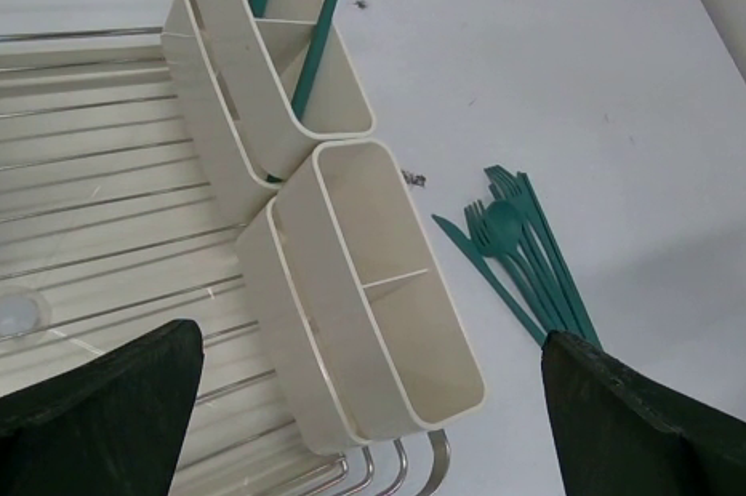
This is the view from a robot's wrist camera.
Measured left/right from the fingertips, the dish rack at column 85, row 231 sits 179 mm left.
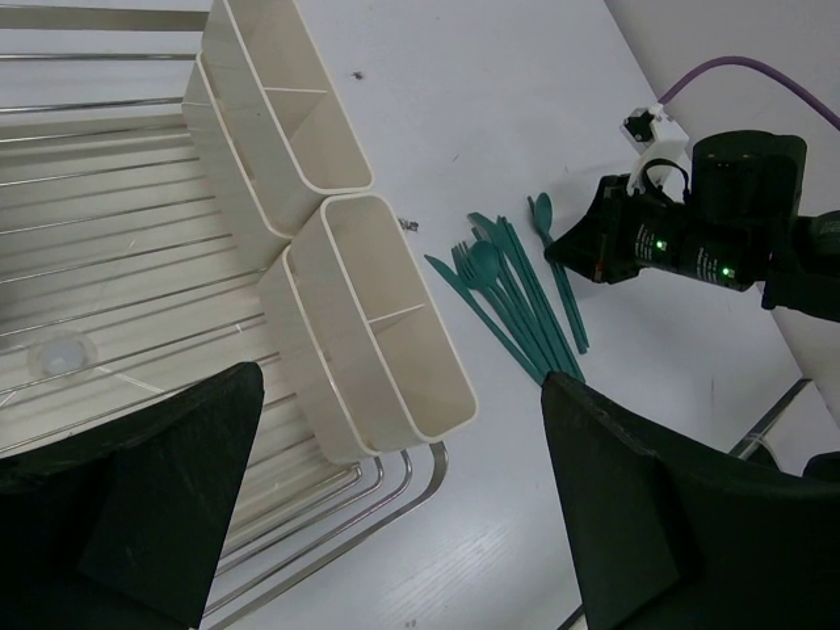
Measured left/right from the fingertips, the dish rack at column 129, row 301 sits 192 mm left.
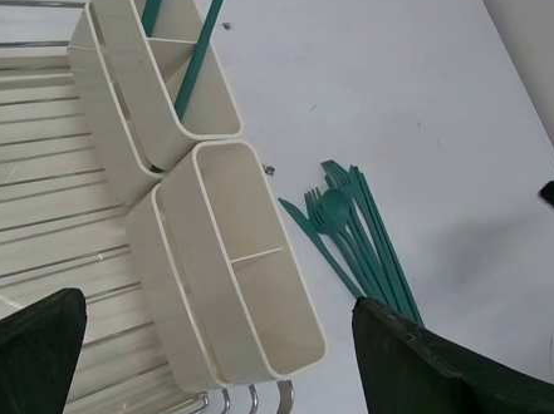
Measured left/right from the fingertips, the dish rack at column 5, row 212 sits 165 mm left.
